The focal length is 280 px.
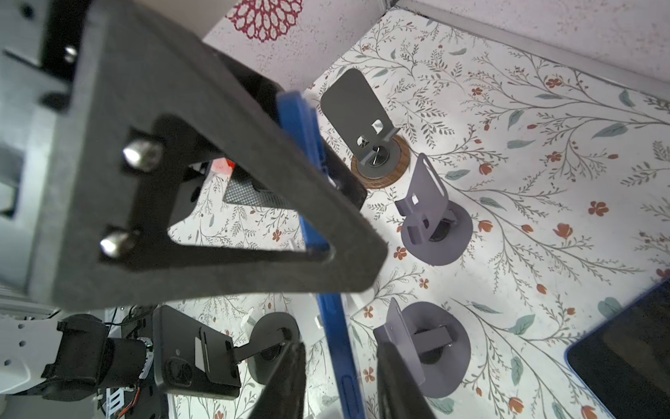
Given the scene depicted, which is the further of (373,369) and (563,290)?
(373,369)

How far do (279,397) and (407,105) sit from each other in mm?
456

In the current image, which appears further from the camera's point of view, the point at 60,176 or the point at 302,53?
the point at 302,53

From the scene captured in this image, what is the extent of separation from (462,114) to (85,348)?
0.583 metres

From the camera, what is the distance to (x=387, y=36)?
1.793 ft

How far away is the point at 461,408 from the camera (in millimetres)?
274

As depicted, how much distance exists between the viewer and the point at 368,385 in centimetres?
31.8

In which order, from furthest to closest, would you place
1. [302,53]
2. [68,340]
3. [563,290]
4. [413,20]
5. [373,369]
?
1. [302,53]
2. [413,20]
3. [68,340]
4. [373,369]
5. [563,290]

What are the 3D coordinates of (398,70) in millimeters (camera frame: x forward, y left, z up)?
(494, -116, 236)

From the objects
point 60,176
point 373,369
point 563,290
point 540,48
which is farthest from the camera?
point 540,48

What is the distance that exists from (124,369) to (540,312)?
20.45 inches

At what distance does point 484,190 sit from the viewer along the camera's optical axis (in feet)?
1.133

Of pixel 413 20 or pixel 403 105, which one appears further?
pixel 413 20

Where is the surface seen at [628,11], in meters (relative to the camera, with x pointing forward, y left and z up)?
(0.309, -0.345, 0.217)

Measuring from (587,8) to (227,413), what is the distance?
0.676 meters

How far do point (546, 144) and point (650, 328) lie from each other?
0.649 feet

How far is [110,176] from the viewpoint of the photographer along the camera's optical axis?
2.18 inches

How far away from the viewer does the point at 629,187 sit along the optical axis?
0.925ft

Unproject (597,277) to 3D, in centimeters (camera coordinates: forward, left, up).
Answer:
(26.6, -25.5, -6.1)

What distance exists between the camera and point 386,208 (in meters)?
0.396

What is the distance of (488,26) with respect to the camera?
464 millimetres

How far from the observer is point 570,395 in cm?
24.5

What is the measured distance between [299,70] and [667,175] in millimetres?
613
